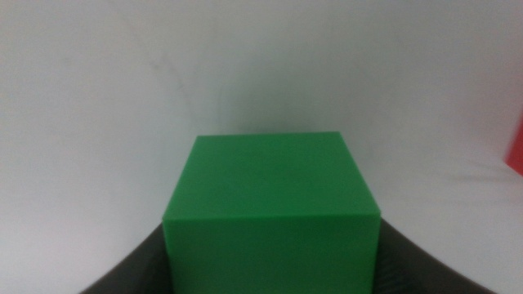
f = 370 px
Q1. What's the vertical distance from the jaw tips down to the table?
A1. 1.5 inches.

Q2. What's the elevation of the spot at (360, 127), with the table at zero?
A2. 0.0 inches.

